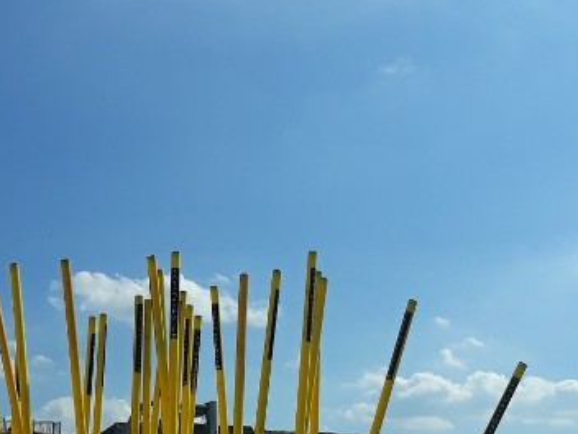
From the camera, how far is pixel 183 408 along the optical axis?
4609 millimetres

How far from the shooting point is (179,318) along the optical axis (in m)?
4.30

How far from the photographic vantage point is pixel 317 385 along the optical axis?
4415 millimetres

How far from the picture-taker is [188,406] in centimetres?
454

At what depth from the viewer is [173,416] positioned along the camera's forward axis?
170 inches

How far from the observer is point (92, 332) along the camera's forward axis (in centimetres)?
521

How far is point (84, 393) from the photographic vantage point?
471cm

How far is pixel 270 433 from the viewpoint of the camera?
70154 millimetres

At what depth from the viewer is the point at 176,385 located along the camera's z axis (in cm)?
426
